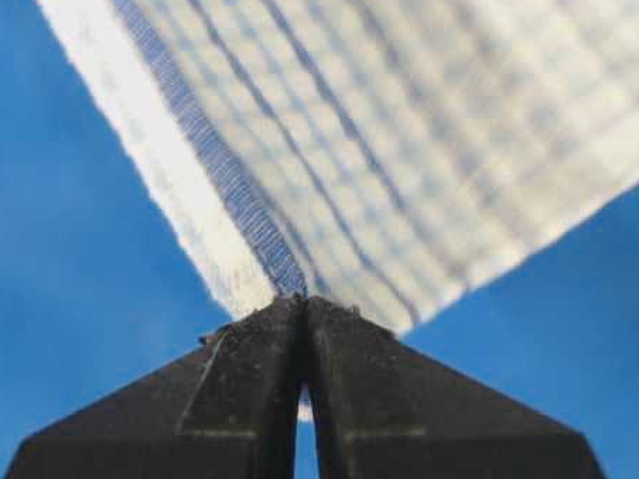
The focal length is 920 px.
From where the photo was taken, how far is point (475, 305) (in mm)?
271

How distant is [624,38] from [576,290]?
0.076 meters

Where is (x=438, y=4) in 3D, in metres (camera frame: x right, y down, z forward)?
(0.036, -0.071, 0.282)

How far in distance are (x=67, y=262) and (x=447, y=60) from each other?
133mm

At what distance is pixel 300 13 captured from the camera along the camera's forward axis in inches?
11.17

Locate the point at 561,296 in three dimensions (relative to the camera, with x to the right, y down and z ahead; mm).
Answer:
(71, 17, 269)

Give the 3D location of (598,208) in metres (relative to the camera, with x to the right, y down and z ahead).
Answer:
(0.081, -0.009, 0.269)

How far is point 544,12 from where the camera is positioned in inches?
11.03

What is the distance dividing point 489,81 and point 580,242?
5.5cm

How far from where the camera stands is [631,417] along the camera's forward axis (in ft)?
0.854

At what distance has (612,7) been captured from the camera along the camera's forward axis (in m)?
0.279

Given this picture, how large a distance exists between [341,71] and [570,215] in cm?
8.1

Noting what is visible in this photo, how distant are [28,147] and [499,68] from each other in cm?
14.9

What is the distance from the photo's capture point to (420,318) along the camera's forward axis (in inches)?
10.63

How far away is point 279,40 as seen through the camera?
11.13 inches

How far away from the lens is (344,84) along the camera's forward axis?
0.281 meters

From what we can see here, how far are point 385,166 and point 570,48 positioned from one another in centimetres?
6.5

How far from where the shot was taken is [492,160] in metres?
0.276
